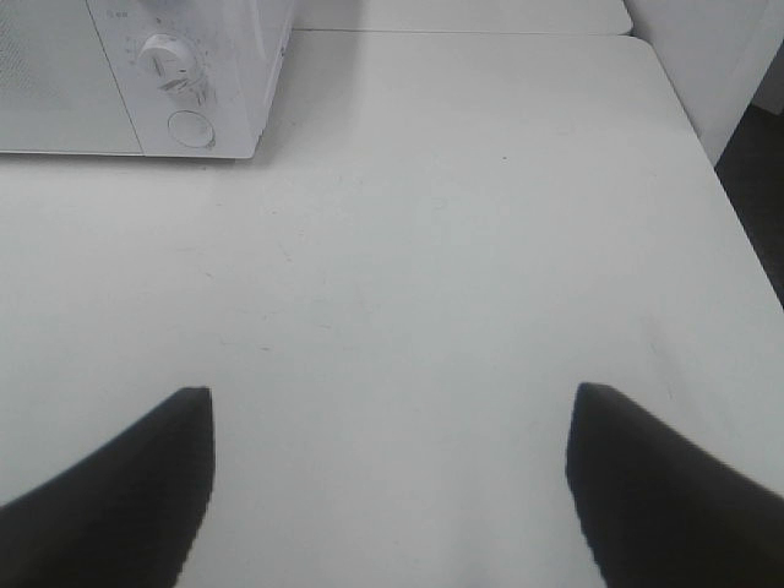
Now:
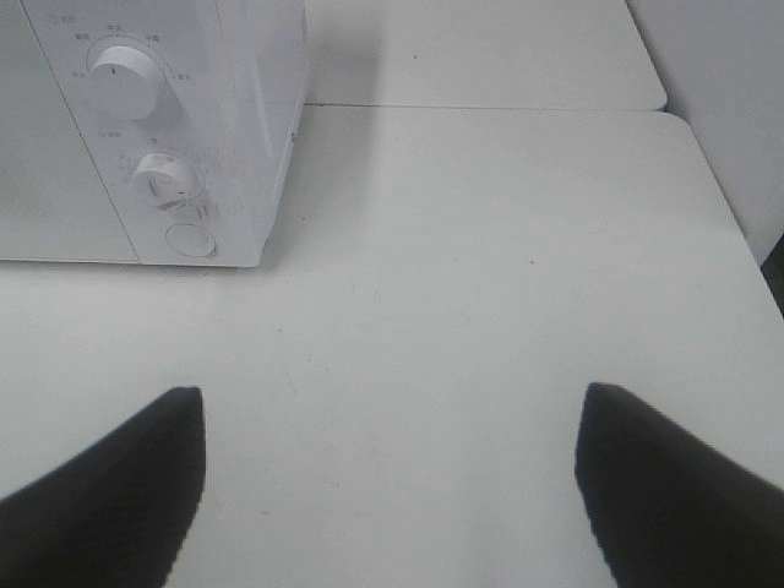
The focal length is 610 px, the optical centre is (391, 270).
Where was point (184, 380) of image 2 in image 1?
[187, 250]
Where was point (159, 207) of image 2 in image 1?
[163, 87]
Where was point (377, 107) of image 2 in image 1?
[362, 31]
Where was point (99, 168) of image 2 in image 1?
[108, 51]
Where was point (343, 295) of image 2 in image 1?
[331, 184]
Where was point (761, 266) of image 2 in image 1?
[715, 167]
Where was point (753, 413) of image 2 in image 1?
[698, 271]
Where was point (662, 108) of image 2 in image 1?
[628, 32]
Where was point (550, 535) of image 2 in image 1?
[515, 362]
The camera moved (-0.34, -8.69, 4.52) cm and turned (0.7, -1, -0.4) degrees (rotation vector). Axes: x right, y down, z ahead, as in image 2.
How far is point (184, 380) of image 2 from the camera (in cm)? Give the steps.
Match in image 1: (187, 250)
Lens distortion: small
Corrected for the turn = (187, 250) rotated by (-0.7, 1, 0.4) degrees = (199, 256)
Disparity in y = 256 - 380 = -124 px
Pixels from centre = 256 - 270 = -14 px
Depth = (focal length * move down - pixels from centre * move ahead) / disparity = (610 * (-8.69) - (-14) * 4.52) / (-124) = (-5300.9 - (-63.28)) / (-124) = -5237.62 / (-124) = 42.2 cm
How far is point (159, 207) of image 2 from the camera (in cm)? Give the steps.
Match in image 1: (163, 87)
Lens distortion: small
Corrected for the turn = (163, 87) rotated by (-0.7, 1, 0.4) degrees = (177, 95)
Disparity in y = 95 - 207 = -112 px
Pixels from centre = 95 - 270 = -175 px
Depth = (focal length * move down - pixels from centre * move ahead) / disparity = (610 * (-8.69) - (-175) * 4.52) / (-112) = (-5300.9 - (-791)) / (-112) = -4509.9 / (-112) = 40.3 cm
